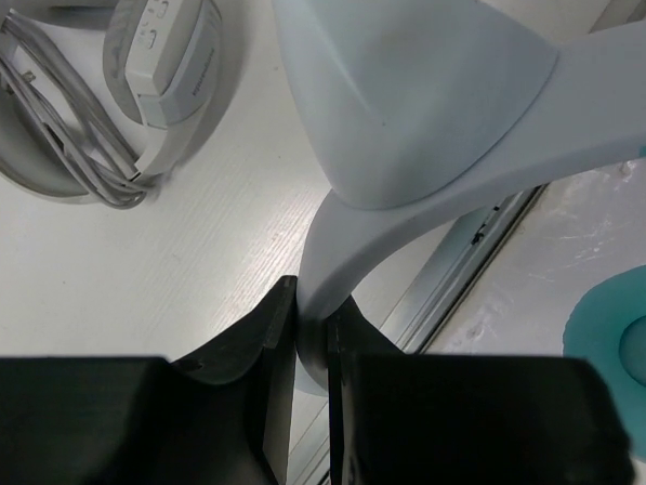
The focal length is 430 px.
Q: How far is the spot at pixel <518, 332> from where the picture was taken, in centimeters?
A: 35.4
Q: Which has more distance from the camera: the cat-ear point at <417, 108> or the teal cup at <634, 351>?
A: teal cup
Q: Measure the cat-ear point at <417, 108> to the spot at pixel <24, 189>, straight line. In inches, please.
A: 14.6
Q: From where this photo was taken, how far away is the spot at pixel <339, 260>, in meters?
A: 0.104
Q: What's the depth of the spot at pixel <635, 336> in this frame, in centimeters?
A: 17.0
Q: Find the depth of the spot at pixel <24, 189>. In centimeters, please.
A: 34.3
